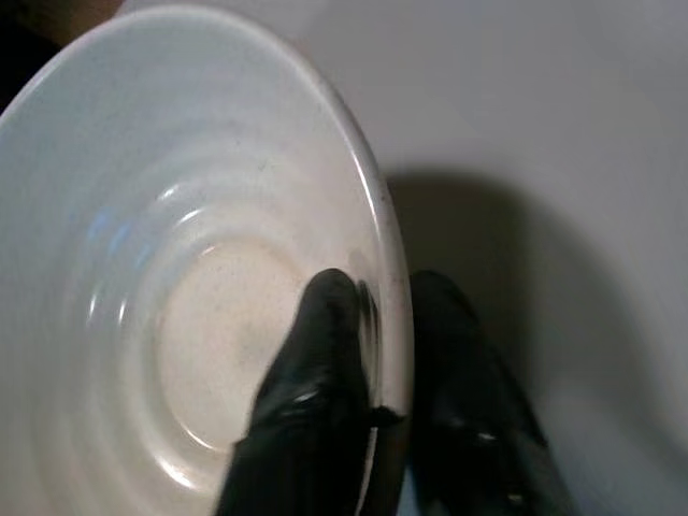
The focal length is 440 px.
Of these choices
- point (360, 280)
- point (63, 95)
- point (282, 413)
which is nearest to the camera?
point (282, 413)

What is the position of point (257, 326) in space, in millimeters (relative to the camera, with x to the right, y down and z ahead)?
(-26, 22, 132)

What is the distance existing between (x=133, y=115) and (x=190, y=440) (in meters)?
0.106

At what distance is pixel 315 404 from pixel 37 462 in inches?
5.46

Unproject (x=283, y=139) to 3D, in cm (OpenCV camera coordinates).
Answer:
(-1.6, -3.0, 11.6)

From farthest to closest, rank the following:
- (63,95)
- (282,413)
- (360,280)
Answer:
(63,95) → (360,280) → (282,413)

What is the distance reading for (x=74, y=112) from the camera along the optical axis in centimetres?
14.2

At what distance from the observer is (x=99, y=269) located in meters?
0.158

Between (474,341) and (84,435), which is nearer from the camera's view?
(474,341)

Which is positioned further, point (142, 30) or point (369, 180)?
point (142, 30)

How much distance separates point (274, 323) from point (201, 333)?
0.099 ft

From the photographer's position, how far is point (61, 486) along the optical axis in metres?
0.142

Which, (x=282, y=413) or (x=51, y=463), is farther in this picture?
(x=51, y=463)

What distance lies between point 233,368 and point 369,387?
77 millimetres

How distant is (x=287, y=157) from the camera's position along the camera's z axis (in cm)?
11.9

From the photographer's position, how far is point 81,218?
154 millimetres

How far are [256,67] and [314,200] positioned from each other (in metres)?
0.035

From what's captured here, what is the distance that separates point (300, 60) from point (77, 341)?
13.4 cm

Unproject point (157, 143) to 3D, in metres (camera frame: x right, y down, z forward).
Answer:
(-0.061, -0.036, 0.142)

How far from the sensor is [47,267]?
6.10 inches

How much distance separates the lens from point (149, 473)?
14.2 centimetres

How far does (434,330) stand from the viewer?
0.069 meters

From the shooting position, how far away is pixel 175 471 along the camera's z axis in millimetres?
140
